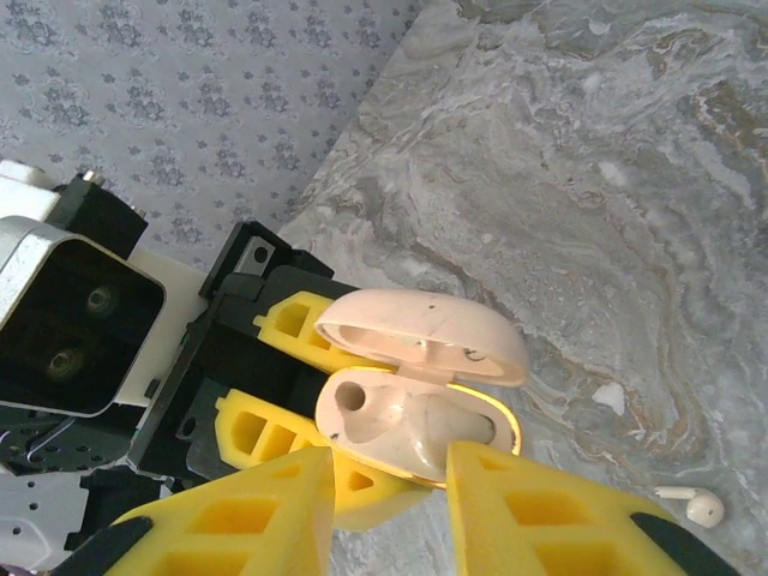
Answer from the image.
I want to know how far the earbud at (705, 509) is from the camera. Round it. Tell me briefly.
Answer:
Depth: 24 cm.
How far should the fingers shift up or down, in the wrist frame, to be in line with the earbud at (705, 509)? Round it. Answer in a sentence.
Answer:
Moving 13 cm down aligns it.
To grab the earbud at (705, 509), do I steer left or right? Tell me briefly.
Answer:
Right, no doubt.
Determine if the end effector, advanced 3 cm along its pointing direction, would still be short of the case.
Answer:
No.
